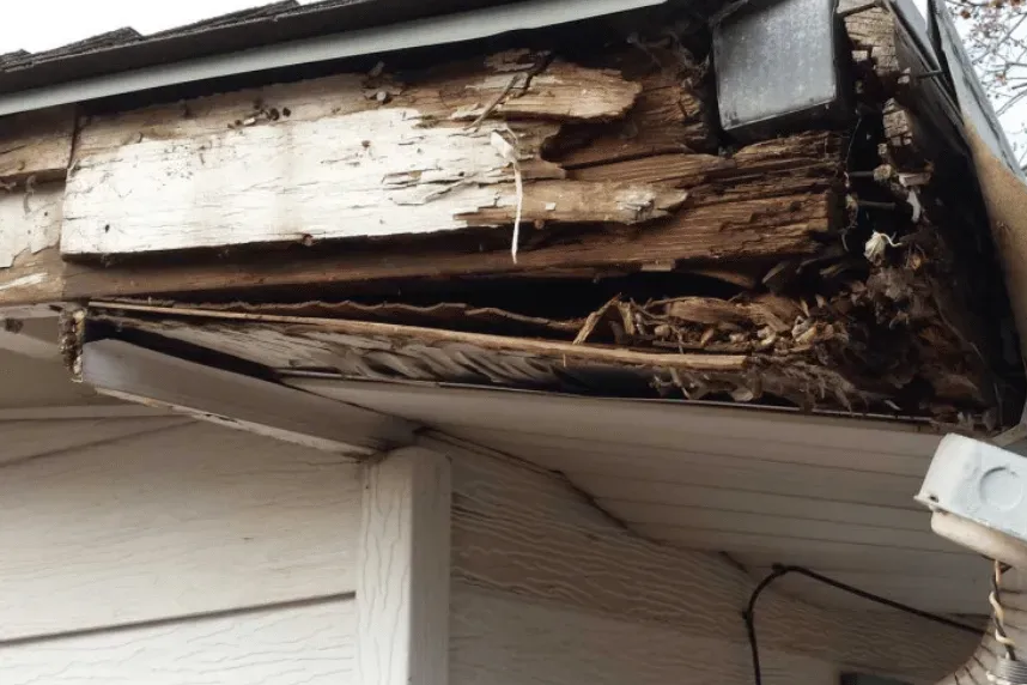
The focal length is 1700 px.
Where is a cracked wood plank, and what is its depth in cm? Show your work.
Pixel: (691, 236)
Opposite edges: (65, 293), (834, 196)
Apparent size = √((834 − 65)² + (293 − 196)²) = 775 px
Physical size ≈ 55.0 cm
Depth = focal length × physical size ÷ apparent size = 1700 × 55.0 ÷ 775 = 120.6 cm
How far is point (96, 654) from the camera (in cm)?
168.2
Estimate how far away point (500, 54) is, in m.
1.25
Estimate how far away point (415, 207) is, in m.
1.26
